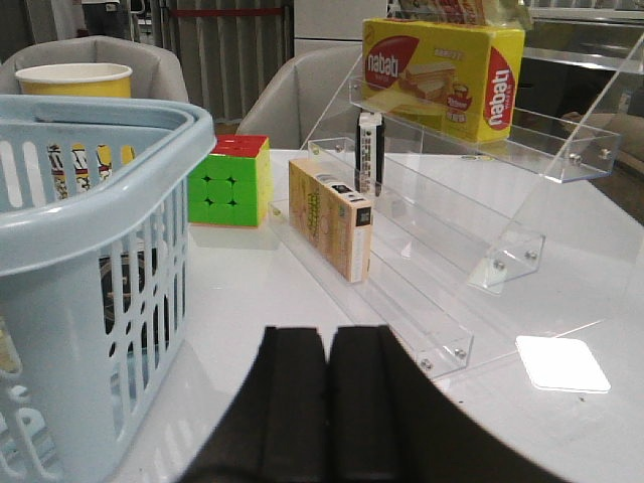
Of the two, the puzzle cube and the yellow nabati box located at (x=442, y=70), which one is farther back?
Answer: The puzzle cube.
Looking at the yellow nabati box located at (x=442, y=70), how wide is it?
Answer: 0.093 m.
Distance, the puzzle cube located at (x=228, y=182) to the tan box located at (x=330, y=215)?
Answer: 0.145 m.
